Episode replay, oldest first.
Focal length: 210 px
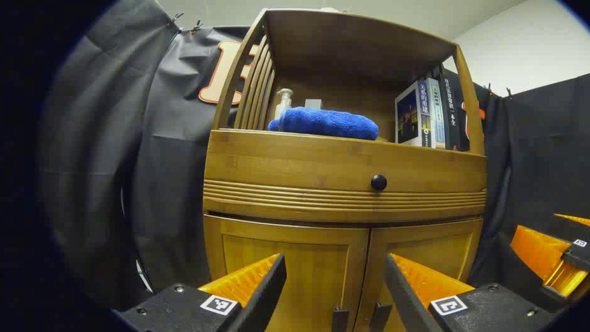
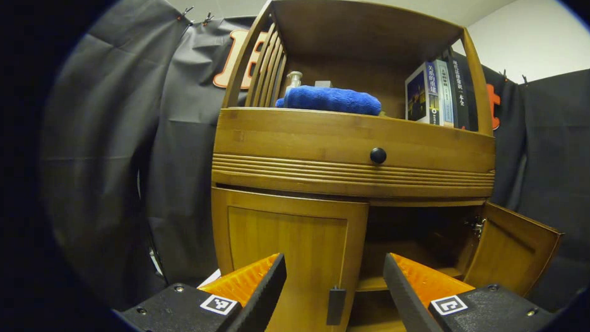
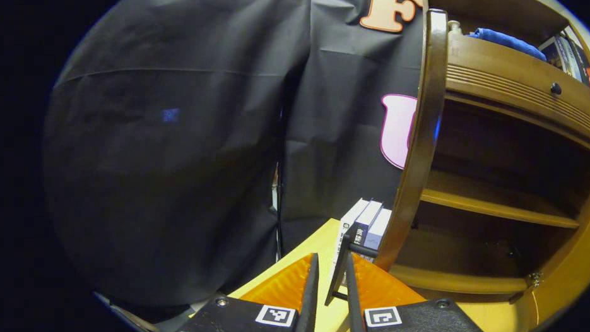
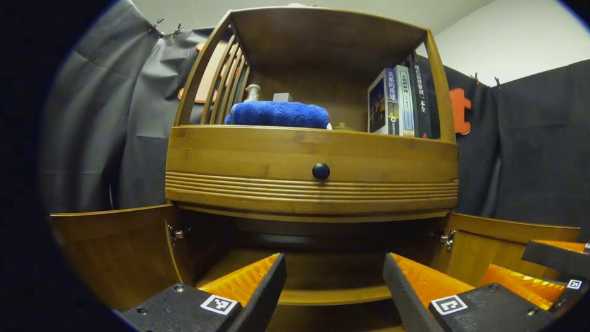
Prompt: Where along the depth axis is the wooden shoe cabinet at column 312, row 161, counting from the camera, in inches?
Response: 11.2

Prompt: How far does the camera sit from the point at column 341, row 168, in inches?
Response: 11.1

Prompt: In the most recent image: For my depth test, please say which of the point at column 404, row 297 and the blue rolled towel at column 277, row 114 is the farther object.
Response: blue rolled towel at column 277, row 114

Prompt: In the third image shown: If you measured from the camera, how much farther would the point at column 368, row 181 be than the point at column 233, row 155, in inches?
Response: 9.0

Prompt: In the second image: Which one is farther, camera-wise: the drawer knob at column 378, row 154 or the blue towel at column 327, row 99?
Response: blue towel

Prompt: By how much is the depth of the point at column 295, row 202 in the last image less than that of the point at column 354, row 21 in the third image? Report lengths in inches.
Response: 10.9

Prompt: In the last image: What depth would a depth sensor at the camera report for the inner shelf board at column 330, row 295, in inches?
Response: 13.1

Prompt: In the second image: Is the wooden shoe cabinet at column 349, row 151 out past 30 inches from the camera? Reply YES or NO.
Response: NO

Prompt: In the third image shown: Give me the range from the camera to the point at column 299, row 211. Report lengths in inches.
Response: 31.0

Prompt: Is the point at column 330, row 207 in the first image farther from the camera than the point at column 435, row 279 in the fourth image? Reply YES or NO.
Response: YES

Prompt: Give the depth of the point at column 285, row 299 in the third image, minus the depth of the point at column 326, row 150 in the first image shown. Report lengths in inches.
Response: -8.0

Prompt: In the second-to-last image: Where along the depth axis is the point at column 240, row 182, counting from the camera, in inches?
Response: 23.0

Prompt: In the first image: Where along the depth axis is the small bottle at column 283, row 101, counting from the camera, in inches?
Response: 22.0

